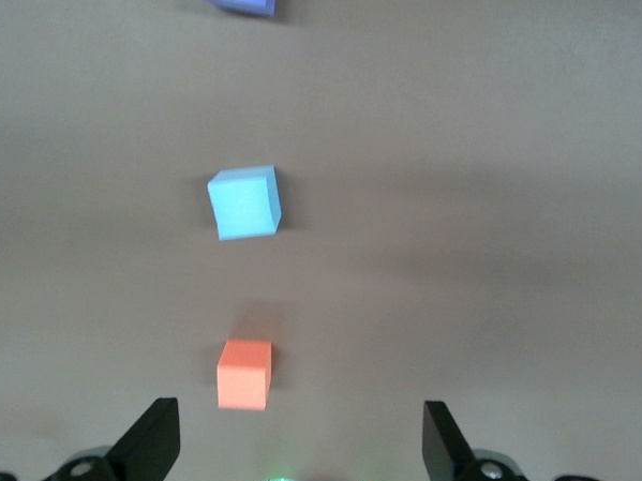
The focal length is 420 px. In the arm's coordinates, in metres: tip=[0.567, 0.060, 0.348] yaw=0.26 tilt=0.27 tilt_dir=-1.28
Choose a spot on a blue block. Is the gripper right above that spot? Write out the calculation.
Blue block: pixel (245, 200)
Spot straight below the gripper: (317, 198)
Error right in the image ~ -0.072 m
Error up in the image ~ 0.015 m
Image right, in the arm's axes = (cos(yaw), sin(yaw)) = (cos(0.26), sin(0.26)) = (0.966, 0.257)
Image up, in the arm's axes = (-sin(yaw), cos(yaw)) = (-0.257, 0.966)
Move = error right * image right + error up * image up = -0.072 * (0.966, 0.257) + 0.015 * (-0.257, 0.966) = (-0.073, -0.004) m
New position = tip + move = (0.567, 0.060) + (-0.073, -0.004) = (0.494, 0.056) m
Distance to move = sqrt((-0.073)**2 + (-0.004)**2) = 0.073 m
Lined up (within 0.02 m)? 0.073 >= 0.02, so no
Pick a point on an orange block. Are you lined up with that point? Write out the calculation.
Orange block: pixel (242, 370)
Spot straight below the gripper: (317, 198)
Error right in the image ~ -0.096 m
Error up in the image ~ -0.201 m
Image right, in the arm's axes = (cos(yaw), sin(yaw)) = (cos(0.26), sin(0.26)) = (0.966, 0.257)
Image up, in the arm's axes = (-sin(yaw), cos(yaw)) = (-0.257, 0.966)
Move = error right * image right + error up * image up = -0.096 * (0.966, 0.257) + (-0.201) * (-0.257, 0.966) = (-0.041, -0.219) m
New position = tip + move = (0.567, 0.060) + (-0.041, -0.219) = (0.526, -0.159) m
Distance to move = sqrt((-0.041)**2 + (-0.219)**2) = 0.223 m
Lined up (within 0.02 m)? 0.223 >= 0.02, so no
